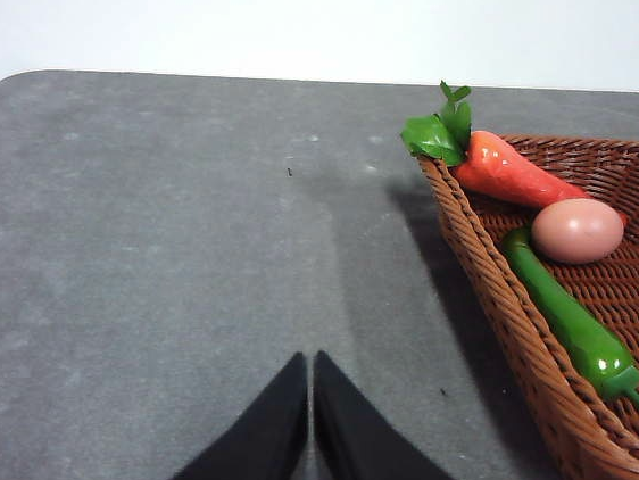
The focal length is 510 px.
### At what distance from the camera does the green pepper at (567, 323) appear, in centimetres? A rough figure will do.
Approx. 26 cm.

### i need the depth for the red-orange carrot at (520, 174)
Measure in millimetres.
Approx. 367 mm.

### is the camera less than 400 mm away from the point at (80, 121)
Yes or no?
No.

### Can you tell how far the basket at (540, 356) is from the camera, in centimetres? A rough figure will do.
Approx. 21 cm.

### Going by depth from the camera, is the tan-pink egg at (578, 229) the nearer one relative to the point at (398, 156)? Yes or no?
Yes.

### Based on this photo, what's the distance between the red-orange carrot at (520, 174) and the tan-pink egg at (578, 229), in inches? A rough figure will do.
Approx. 2 in.

